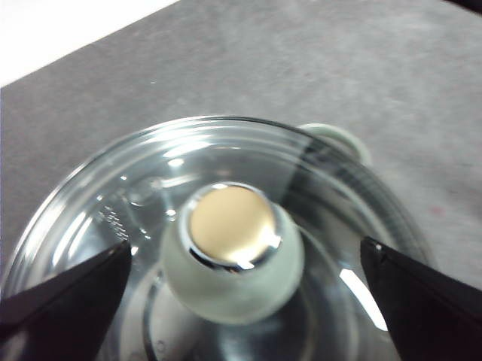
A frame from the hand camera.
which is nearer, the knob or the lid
knob
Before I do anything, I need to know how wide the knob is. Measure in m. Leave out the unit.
0.07
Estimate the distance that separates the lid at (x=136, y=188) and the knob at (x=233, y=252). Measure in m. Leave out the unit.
0.12
